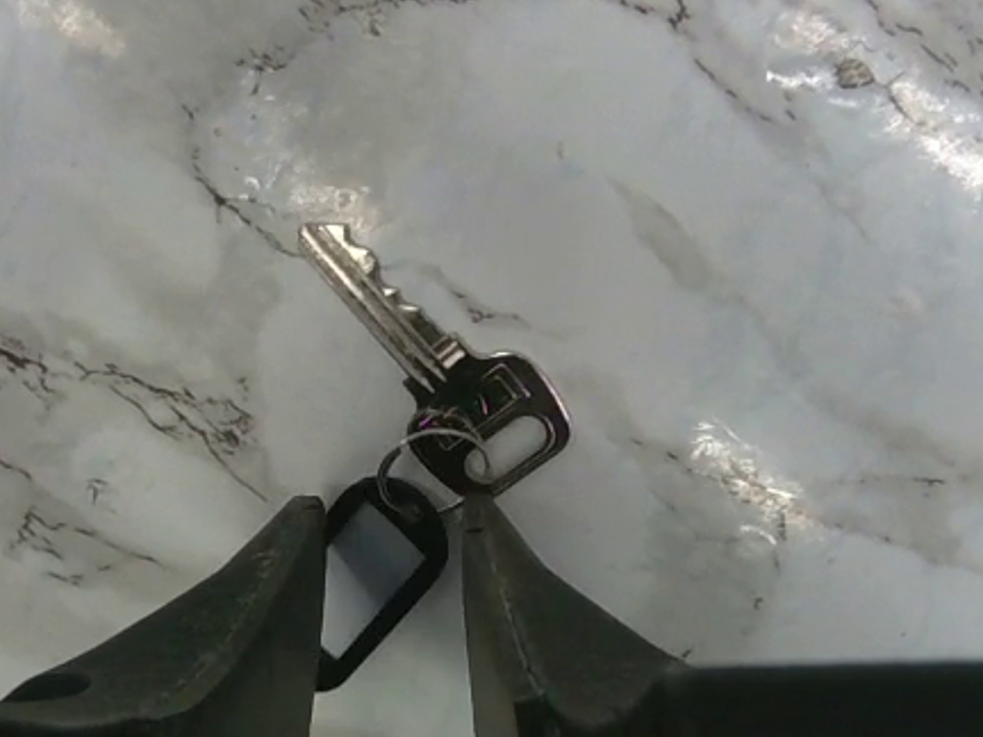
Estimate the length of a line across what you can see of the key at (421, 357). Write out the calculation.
True span ≈ 5.3 cm
Edges: (301, 237), (534, 470)
Span in the image = √((534 − 301)² + (470 − 237)²) = 330 px
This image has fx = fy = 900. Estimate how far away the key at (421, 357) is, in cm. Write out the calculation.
Distance = focal length × true span ÷ span in the image = 900 × 5.3 ÷ 330 = 14.5 cm
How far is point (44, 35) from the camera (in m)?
0.13
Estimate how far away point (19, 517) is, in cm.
17.0
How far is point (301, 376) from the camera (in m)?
0.15
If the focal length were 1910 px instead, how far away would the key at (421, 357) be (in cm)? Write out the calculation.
Distance = focal length × true span ÷ span in the image = 1910 × 5.3 ÷ 330 = 30.7 cm
